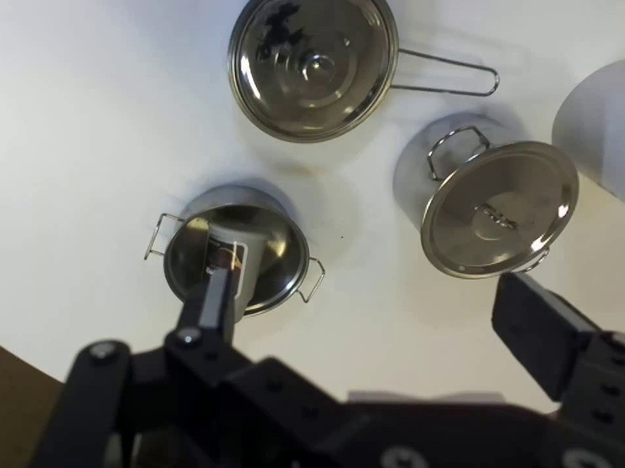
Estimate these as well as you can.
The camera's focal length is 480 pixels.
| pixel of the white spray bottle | Not found. |
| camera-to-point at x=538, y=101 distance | 342 mm. |
